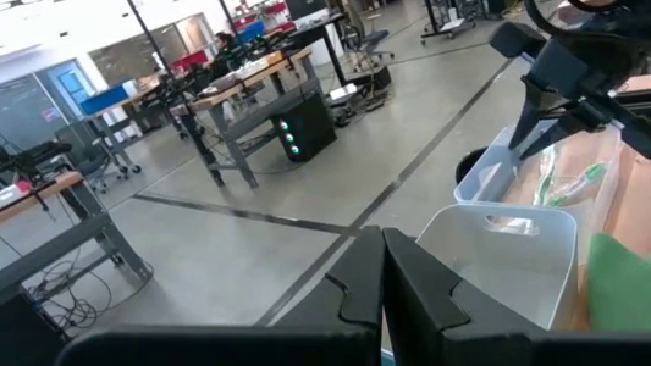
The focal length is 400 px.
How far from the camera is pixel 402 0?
659.8cm

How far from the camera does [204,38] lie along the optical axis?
17.057ft

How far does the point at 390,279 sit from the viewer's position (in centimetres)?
8.6

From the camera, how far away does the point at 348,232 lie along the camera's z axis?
2322 millimetres

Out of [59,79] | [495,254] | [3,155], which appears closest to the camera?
[495,254]

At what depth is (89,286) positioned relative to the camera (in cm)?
307.9

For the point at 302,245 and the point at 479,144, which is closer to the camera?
the point at 302,245

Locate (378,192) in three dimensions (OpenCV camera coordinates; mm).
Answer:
(355, 61, 2644)

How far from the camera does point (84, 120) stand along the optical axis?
17.136 ft

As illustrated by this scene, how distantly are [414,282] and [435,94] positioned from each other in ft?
13.548

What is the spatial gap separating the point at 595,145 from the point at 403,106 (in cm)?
357.5

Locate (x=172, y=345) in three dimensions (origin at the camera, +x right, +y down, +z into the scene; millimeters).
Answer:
(-13, 14, 35)

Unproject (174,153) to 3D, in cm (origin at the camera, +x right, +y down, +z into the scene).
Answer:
(-220.9, -43.8, 589.8)

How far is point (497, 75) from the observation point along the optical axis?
149.85 inches

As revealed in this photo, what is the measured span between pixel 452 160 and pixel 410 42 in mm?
4380

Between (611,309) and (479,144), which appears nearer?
(611,309)

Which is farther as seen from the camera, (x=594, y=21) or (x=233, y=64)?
(x=233, y=64)

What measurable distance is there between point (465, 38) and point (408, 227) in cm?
439.2

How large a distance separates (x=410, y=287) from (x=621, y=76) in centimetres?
34.0

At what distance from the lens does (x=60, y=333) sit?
225.5 centimetres

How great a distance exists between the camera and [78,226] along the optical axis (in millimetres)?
2566

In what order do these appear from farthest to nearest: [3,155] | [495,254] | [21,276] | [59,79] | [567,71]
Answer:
[59,79]
[3,155]
[21,276]
[495,254]
[567,71]

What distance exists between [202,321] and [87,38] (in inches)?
189.29
